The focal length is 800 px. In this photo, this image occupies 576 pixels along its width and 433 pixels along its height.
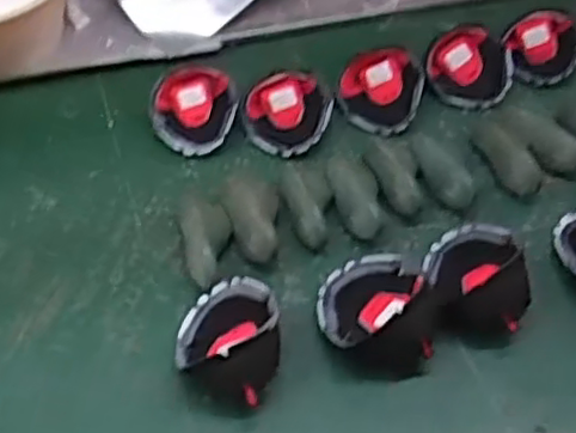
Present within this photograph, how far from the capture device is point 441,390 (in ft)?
2.79

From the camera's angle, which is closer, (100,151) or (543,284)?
(543,284)

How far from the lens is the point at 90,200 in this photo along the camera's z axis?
102.3 cm

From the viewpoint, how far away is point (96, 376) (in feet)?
2.80

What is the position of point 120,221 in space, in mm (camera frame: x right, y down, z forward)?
(-212, 6, 1005)

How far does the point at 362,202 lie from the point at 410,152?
0.12 meters

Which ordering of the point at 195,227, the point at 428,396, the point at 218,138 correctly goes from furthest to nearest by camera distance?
the point at 218,138
the point at 195,227
the point at 428,396

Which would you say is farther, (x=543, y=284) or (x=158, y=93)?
(x=158, y=93)

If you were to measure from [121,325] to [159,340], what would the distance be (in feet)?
0.15

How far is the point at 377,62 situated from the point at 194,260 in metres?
0.42

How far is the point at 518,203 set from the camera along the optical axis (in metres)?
1.02

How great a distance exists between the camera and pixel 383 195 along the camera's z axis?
3.438ft

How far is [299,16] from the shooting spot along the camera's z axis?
127.7 cm

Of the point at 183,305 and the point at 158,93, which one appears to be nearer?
the point at 183,305

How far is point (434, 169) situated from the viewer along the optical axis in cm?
105.9

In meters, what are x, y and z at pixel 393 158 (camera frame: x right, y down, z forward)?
(0.142, -0.079, 1.069)

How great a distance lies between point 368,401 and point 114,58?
25.94 inches

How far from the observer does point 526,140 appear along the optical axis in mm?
1067

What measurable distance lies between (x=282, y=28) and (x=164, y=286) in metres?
0.52

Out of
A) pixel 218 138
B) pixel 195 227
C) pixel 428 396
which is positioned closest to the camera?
pixel 428 396

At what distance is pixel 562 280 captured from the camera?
0.93m

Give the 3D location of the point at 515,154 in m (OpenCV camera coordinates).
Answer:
(0.299, -0.081, 1.045)

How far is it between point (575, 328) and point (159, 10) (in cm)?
75.1
